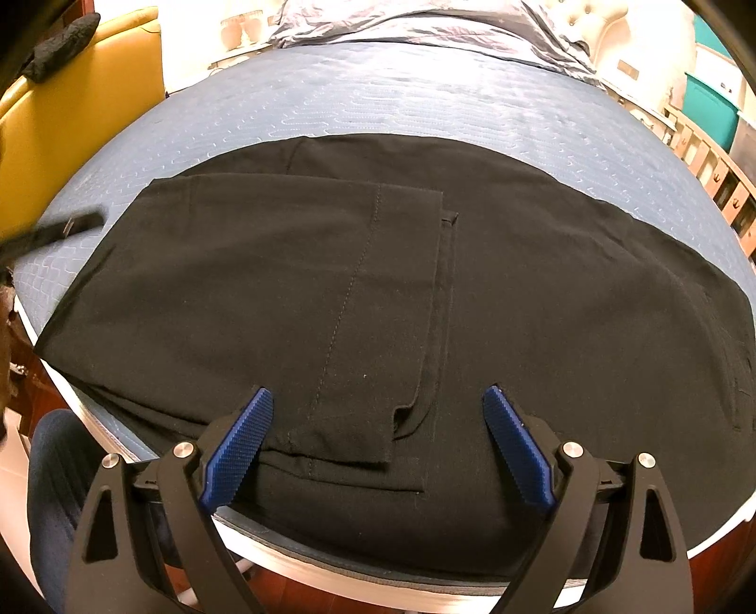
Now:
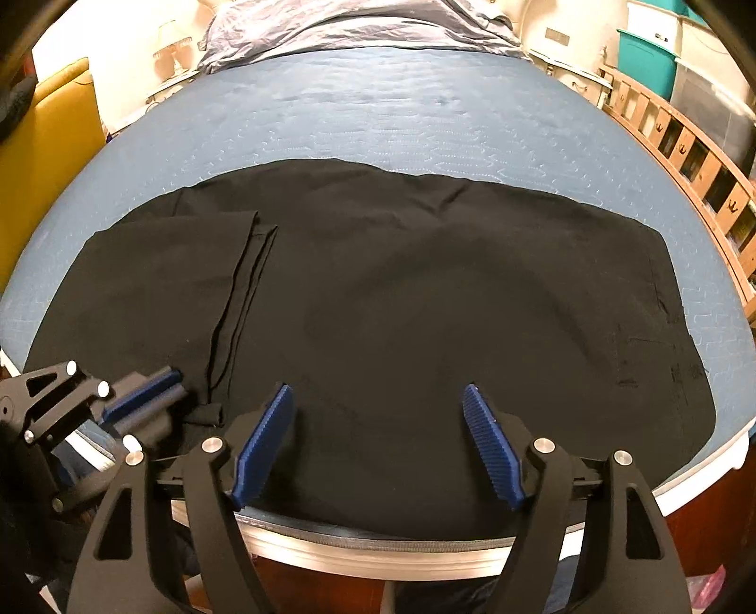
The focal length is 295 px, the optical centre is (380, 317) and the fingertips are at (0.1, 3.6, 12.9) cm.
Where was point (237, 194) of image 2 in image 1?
[394, 164]
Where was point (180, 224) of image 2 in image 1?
[315, 187]
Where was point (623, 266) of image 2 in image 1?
[732, 326]
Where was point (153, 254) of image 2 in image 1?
[270, 219]
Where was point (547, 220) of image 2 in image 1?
[690, 272]
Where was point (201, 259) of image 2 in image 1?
[361, 239]
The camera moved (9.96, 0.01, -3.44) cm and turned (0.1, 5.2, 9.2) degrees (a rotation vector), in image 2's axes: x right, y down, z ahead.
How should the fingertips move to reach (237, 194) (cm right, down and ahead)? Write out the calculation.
Same point in image 1: (394, 164)
Lens distortion: too large to triangulate
Depth ≈ 20.9 cm
Right of the camera ≈ -11.9 cm
Down from the camera ≈ -10.2 cm
Offset = (right, down, depth) - fingertips = (-11.9, -10.2, 20.9) - (0.1, 3.6, 12.9) = (-12.0, -13.8, 8.0) cm
Is that point where the fingertips would close? no
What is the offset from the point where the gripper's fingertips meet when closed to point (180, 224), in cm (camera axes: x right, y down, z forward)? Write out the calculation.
Same point in image 1: (315, 187)
Lens distortion: too large to triangulate
Depth ≈ 19.5 cm
Right of the camera ≈ -16.7 cm
Down from the camera ≈ -7.8 cm
Offset = (right, down, depth) - fingertips = (-16.7, -7.8, 19.5) - (0.1, 3.6, 12.9) = (-16.8, -11.4, 6.6) cm
Is that point where the fingertips would close? no
